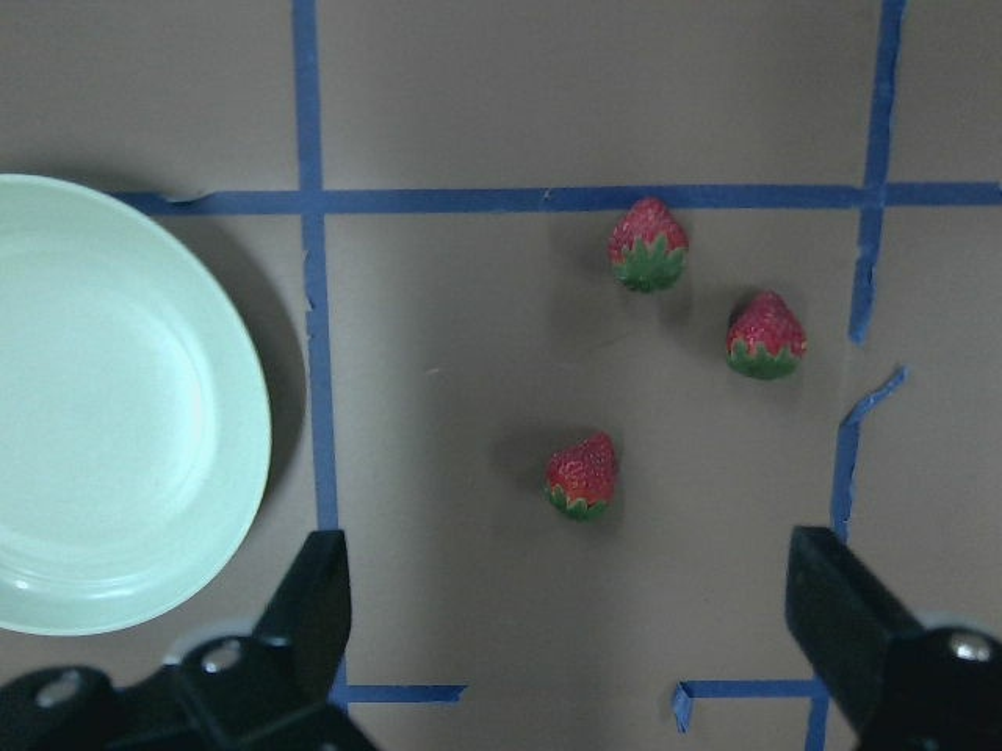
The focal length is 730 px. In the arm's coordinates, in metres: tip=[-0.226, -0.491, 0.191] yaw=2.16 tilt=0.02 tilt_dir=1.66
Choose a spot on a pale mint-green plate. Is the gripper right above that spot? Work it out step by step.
Pale mint-green plate: pixel (136, 429)
Spot straight below the gripper: (540, 378)
Error right in the image ≈ -0.177 m
Error up in the image ≈ -0.018 m
Image right, in the arm's axes = (cos(yaw), sin(yaw)) = (cos(2.16), sin(2.16)) = (-0.556, 0.831)
Image up, in the arm's axes = (-sin(yaw), cos(yaw)) = (-0.831, -0.556)
Move = error right × image right + error up × image up = -0.177 × (-0.556, 0.831) + (-0.018) × (-0.831, -0.556) = (0.113, -0.137) m
New position = tip + move = (-0.226, -0.491) + (0.113, -0.137) = (-0.113, -0.628) m
Length of the move = √(0.113² + (-0.137)²) = 0.178 m
Lined up (within 0.02 m)? 0.178 ≥ 0.02, so no
